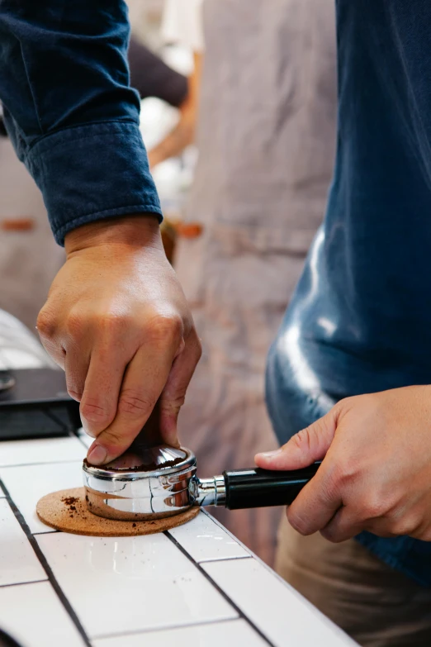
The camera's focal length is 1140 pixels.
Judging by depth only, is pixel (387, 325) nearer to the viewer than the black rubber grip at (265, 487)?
No.
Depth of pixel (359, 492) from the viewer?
Somewhere near 73.7 centimeters.
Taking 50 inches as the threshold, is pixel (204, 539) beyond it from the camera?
No.
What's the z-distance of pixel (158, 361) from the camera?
Roughly 73.3 centimeters.
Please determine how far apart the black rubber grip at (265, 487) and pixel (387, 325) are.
Looks like 24.9 centimeters.
